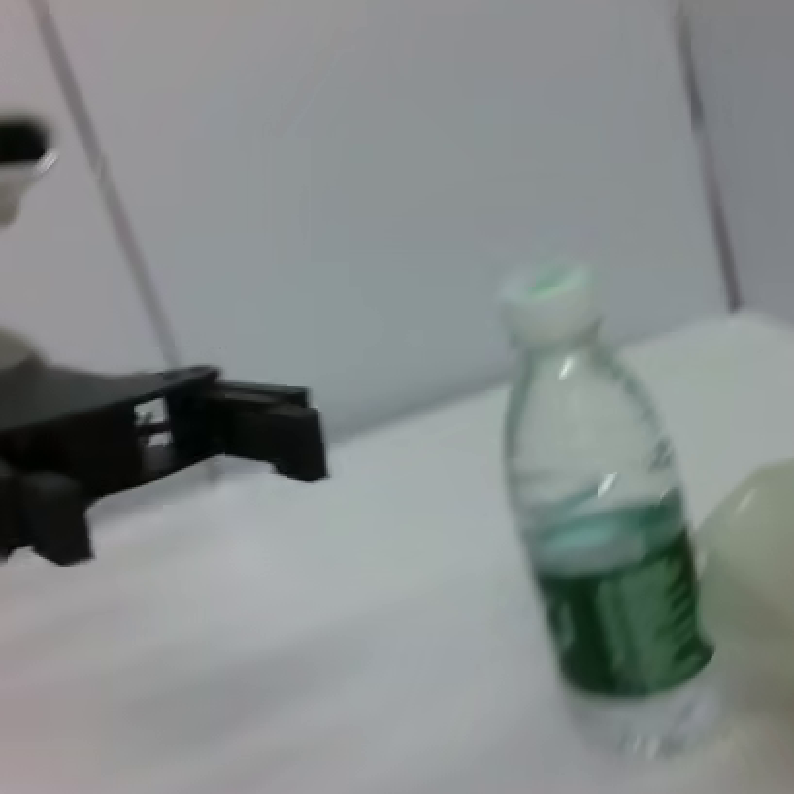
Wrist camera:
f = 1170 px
Let's figure out how wide the bottle is. I need it in centimeters. Leave out the unit.

5.5

The bottle length? I need it in centimeters. Leave out the unit.

18.2

